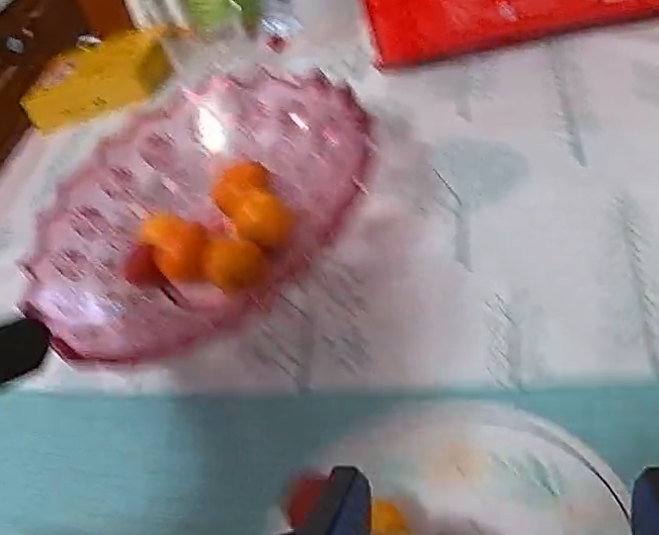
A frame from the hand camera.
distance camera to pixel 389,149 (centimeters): 49
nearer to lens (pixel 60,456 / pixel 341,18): pixel 60,456
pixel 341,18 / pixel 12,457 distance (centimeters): 51
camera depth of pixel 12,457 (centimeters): 41
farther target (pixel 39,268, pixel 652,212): pixel 39,268
